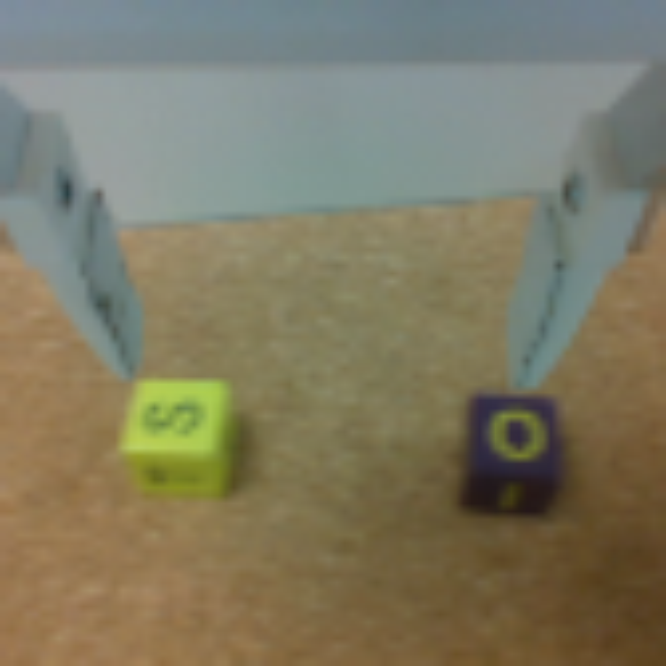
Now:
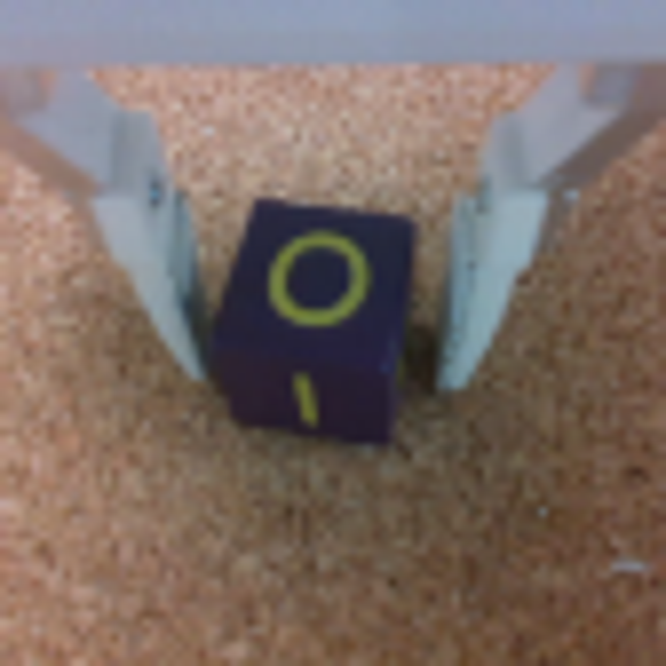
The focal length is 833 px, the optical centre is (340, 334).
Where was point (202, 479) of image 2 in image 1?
[450, 541]
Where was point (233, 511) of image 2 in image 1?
[472, 556]
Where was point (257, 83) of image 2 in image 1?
[419, 306]
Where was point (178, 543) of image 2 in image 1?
[447, 575]
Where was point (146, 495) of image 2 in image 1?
[423, 551]
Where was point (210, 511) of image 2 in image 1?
[459, 557]
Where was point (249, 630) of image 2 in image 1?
[496, 616]
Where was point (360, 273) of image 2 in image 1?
[536, 429]
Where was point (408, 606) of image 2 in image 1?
[573, 598]
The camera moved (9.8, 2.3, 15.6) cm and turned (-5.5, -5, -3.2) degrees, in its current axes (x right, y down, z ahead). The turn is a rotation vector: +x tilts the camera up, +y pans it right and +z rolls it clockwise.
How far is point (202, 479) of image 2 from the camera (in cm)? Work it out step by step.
In image 1: (450, 541)
Lens distortion: small
With the camera's turn undone = (450, 541) rotated by (5.5, 5, 3.2) degrees = (513, 468)
Parallax in x = 513 - 202 = 311 px
Pixels from centre = 513 - 340 = 173 px
Depth = (focal length * move right - pixels from centre * move ahead) / parallax = (833 * 9.8 - 173 * 15.6) / 311 = (8163.4 - 2698.8) / 311 = 5464.6 / 311 = 17.6 cm
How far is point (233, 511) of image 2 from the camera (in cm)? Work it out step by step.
In image 1: (472, 556)
Lens distortion: small
With the camera's turn undone = (472, 556) rotated by (5.5, 5, 3.2) degrees = (534, 484)
Parallax in x = 534 - 233 = 301 px
Pixels from centre = 534 - 340 = 194 px
Depth = (focal length * move right - pixels from centre * move ahead) / parallax = (833 * 9.8 - 194 * 15.6) / 301 = (8163.4 - 3026.4) / 301 = 5137 / 301 = 17.1 cm
